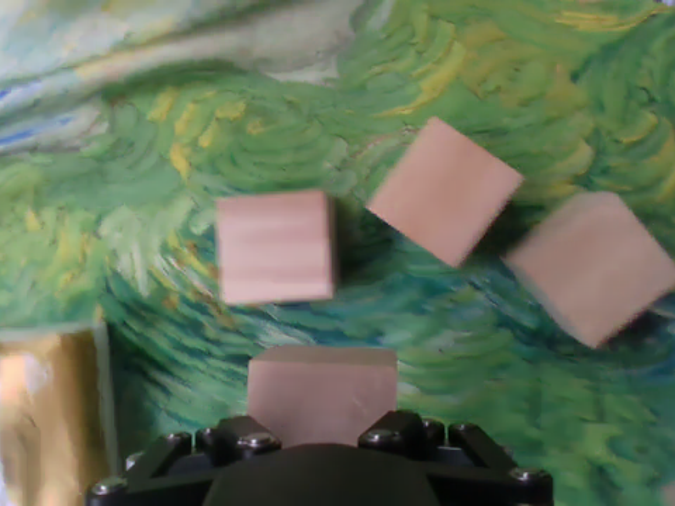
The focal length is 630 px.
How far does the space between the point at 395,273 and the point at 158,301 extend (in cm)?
16.1

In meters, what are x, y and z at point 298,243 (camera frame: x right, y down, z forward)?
(-0.022, -0.005, 0.357)

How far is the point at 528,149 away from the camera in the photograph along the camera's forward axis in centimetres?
39.7

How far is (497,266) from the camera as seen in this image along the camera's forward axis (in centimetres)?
39.8

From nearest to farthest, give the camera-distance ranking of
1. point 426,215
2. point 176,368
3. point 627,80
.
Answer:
1. point 426,215
2. point 627,80
3. point 176,368

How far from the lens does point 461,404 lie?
15.86 inches

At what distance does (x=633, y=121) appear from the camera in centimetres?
38.9

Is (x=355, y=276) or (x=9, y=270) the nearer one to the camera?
(x=355, y=276)

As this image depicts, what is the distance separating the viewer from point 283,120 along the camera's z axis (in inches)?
16.39

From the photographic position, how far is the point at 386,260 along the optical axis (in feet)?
1.338

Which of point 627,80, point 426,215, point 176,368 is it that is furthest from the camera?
point 176,368

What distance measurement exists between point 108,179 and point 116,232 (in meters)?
0.037

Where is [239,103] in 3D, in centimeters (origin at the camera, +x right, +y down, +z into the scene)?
(-6.5, -9.9, 42.0)

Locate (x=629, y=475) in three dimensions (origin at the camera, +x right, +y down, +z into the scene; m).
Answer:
(0.175, 0.134, 0.387)

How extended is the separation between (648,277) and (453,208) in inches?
4.20

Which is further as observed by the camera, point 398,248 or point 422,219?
point 398,248

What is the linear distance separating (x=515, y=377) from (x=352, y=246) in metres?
0.131

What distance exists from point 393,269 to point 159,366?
0.170 meters

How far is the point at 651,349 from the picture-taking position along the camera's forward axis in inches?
15.26

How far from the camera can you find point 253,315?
0.419 m

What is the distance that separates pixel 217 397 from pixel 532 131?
26.6 centimetres

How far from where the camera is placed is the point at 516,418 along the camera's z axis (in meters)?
0.399
